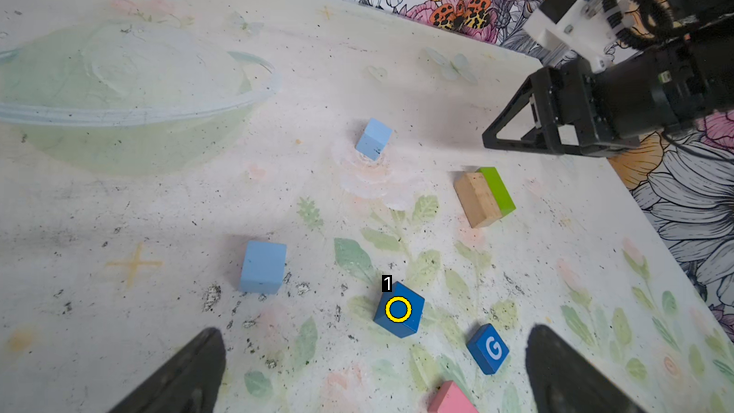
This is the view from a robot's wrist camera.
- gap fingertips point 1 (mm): 183
